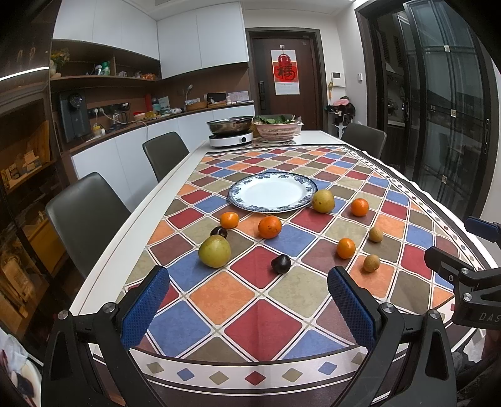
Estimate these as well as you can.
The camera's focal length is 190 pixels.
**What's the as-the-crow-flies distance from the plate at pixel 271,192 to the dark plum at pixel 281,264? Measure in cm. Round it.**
25 cm.

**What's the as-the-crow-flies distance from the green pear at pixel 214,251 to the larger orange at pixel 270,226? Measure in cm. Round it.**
10 cm.

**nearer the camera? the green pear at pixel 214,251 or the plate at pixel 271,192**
The green pear.

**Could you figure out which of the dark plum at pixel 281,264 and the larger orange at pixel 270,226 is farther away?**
The larger orange.

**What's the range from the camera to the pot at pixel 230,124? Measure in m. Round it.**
0.90 m.

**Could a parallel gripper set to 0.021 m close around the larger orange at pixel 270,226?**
No.

